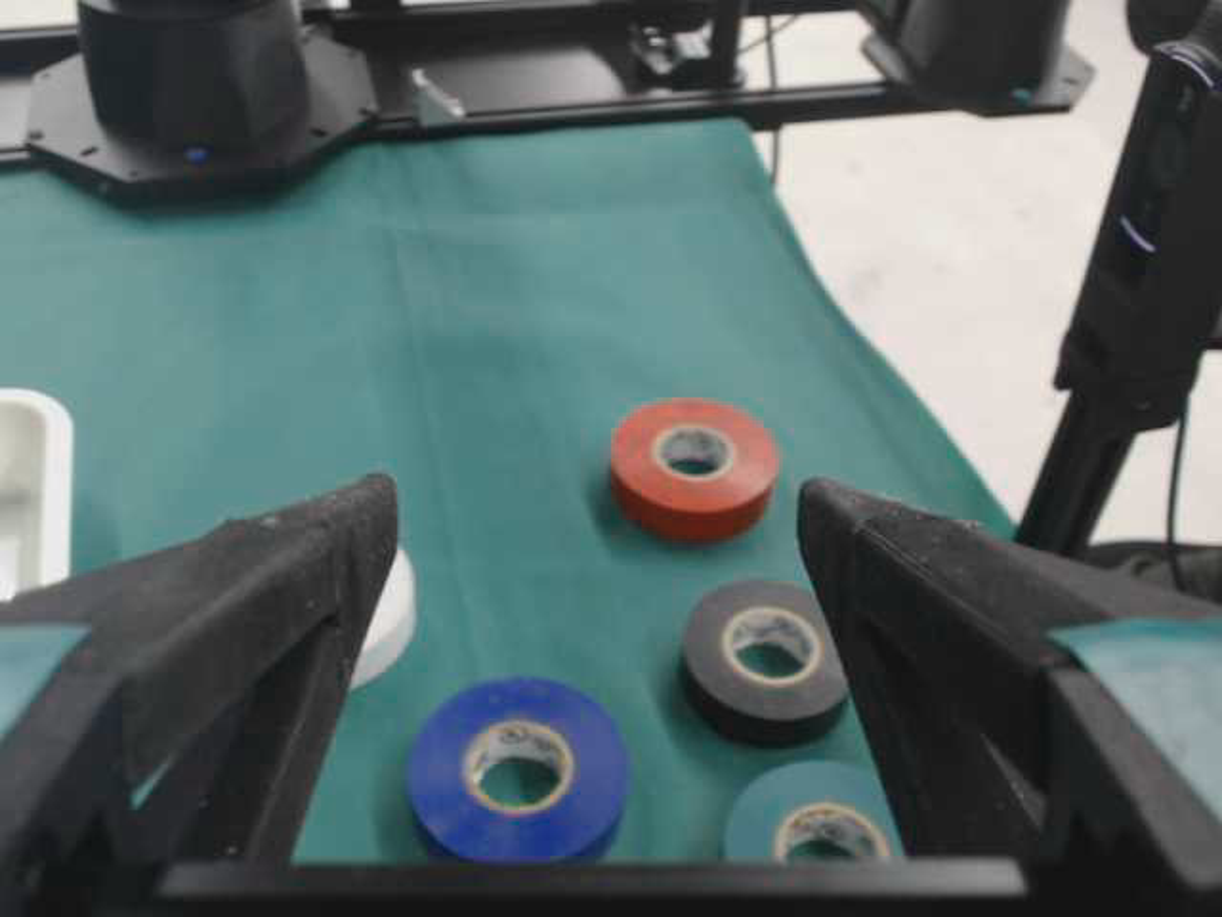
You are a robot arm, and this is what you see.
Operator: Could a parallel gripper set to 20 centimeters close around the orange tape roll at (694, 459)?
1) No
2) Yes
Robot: 2
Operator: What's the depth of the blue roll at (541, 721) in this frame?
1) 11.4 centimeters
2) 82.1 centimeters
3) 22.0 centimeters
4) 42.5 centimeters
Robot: 4
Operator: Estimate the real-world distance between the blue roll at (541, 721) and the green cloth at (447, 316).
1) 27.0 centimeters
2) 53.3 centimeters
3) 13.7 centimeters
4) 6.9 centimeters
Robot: 1
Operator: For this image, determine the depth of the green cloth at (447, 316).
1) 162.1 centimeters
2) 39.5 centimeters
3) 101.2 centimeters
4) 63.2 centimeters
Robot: 4
